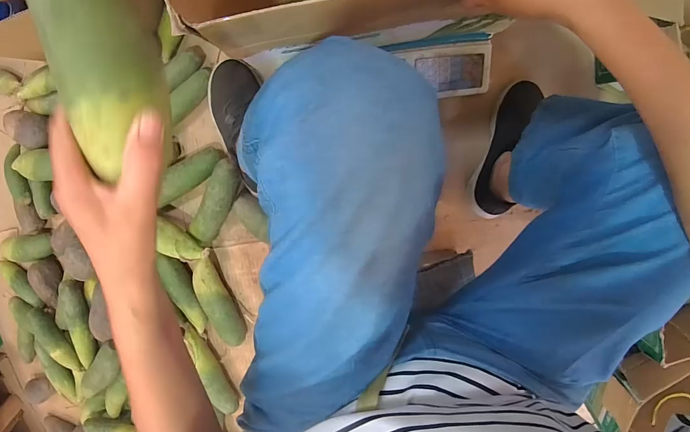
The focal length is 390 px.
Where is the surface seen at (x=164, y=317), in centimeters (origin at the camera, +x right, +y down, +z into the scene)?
(-12.5, 6.8, 24.4)

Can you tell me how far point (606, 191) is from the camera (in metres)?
0.272

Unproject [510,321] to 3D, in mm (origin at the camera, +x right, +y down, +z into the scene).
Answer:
(160, 96, 345)

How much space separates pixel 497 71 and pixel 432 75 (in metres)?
0.142

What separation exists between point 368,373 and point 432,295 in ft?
0.716

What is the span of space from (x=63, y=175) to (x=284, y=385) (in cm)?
24.0

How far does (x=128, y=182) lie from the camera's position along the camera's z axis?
0.187 meters

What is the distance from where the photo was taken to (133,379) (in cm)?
23.8

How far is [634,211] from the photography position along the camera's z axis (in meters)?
0.242

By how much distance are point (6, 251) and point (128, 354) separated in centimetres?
78.9

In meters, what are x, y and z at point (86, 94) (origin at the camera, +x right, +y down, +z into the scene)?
(-0.126, -0.066, 0.160)

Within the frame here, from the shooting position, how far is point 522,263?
0.356 m

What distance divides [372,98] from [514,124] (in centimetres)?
44.8

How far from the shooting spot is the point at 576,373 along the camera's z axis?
0.313 metres

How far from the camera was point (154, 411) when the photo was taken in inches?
9.69

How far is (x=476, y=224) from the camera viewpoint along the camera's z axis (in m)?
0.681

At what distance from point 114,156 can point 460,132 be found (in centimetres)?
58.2

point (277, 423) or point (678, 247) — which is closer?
point (678, 247)

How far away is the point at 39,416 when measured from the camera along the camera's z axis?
0.820 metres
